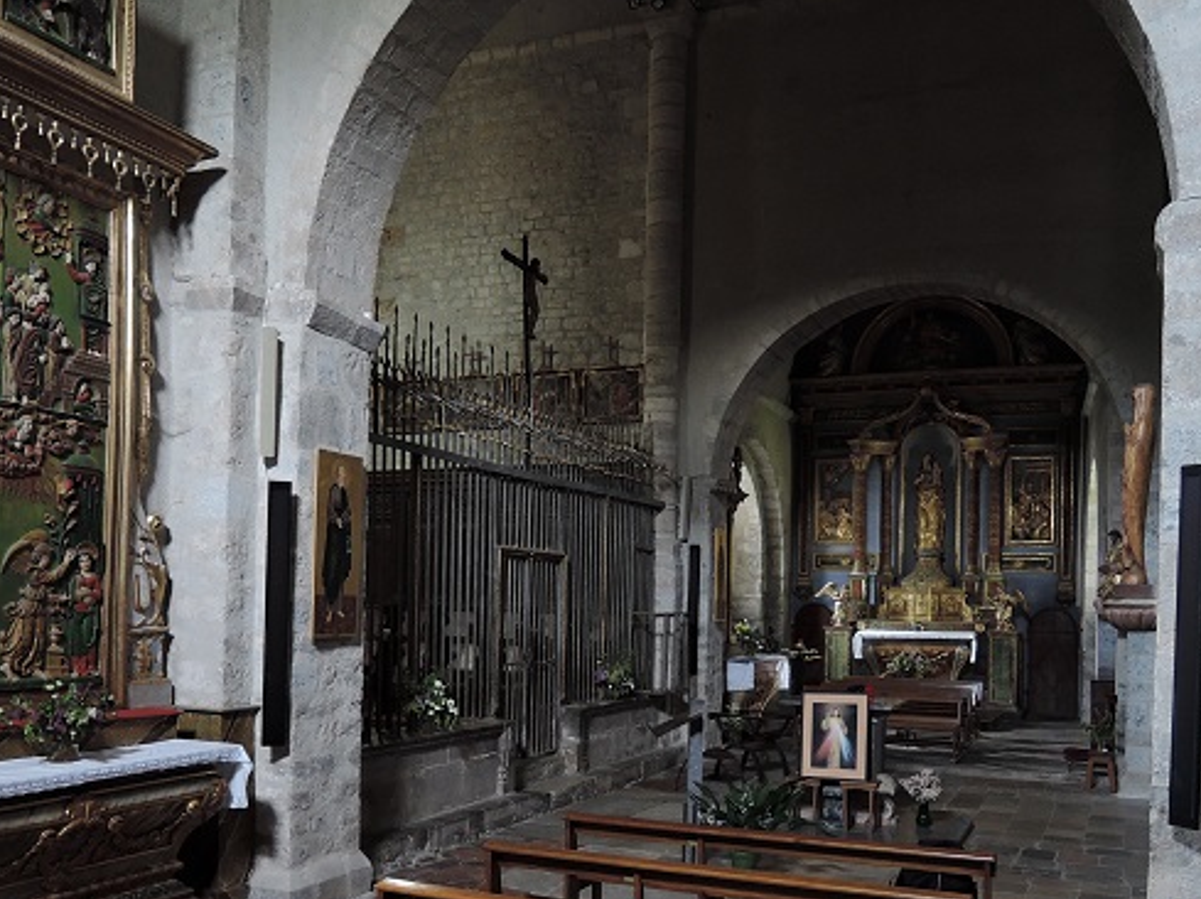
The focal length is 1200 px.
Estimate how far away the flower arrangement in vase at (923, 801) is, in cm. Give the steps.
Edges: (921, 769), (921, 828)
Physical size ≈ 36.3 cm
Size in pixels = 828 - 769 = 59 px
Depth = focal length × physical size / size in pixels = 1200 × 36.3 / 59 = 738.3 cm
